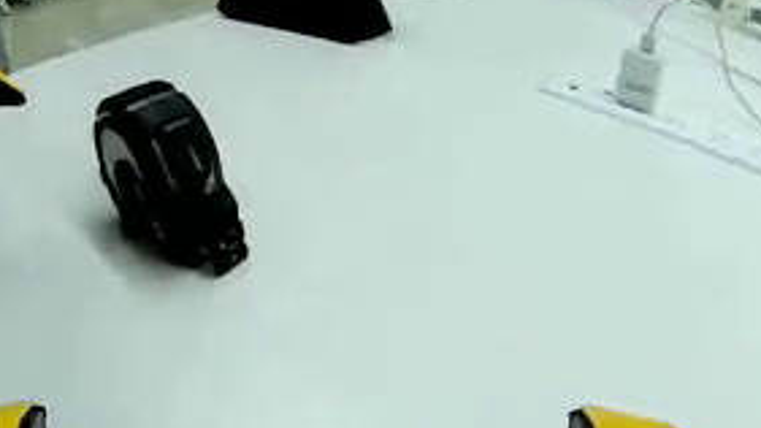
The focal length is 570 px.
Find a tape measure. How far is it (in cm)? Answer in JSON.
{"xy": [174, 174], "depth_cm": 28.2}
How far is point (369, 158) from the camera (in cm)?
39.8
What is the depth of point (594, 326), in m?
0.246
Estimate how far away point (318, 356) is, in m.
0.244
